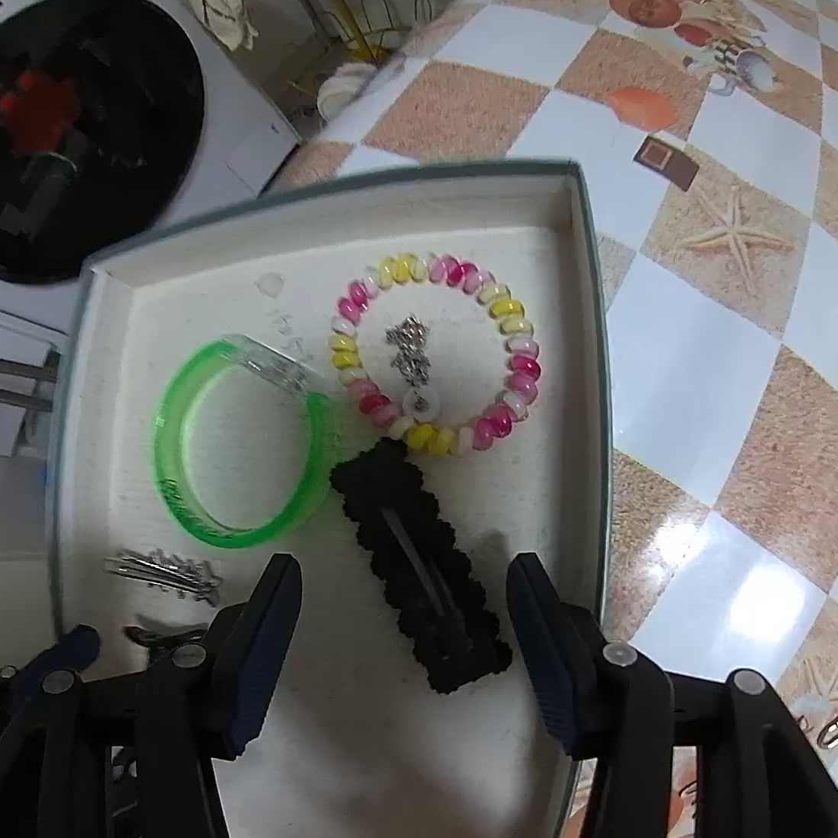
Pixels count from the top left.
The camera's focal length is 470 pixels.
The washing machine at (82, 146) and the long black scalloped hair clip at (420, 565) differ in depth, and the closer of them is the long black scalloped hair clip.
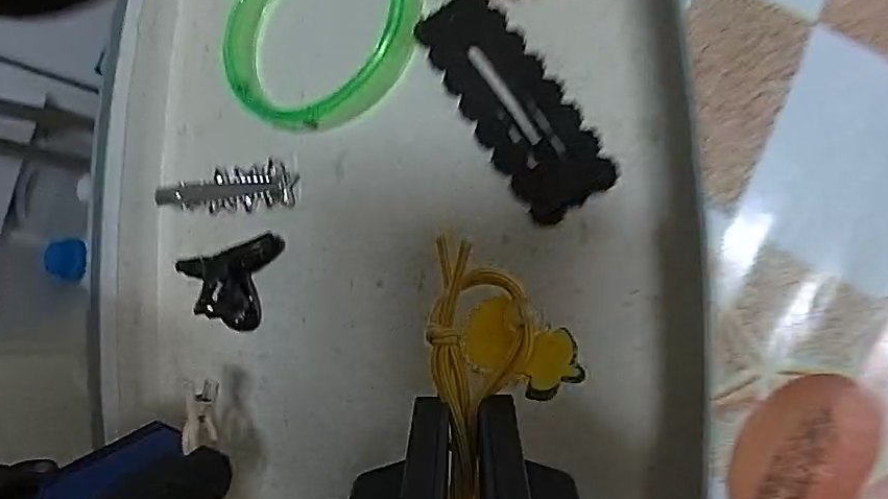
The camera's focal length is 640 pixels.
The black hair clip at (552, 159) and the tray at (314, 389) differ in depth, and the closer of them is the black hair clip.
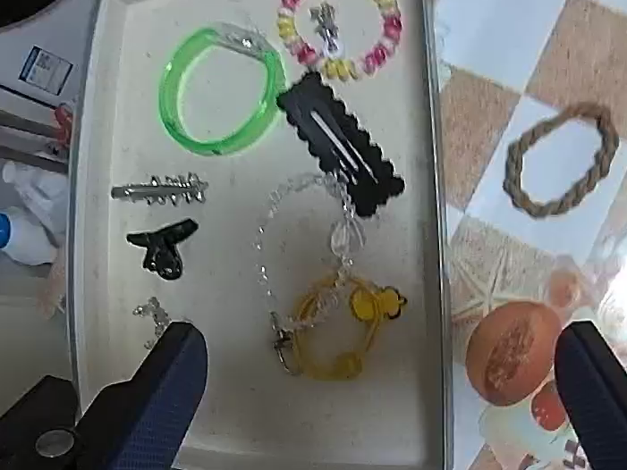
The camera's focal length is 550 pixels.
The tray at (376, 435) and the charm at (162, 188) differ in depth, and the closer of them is the tray.
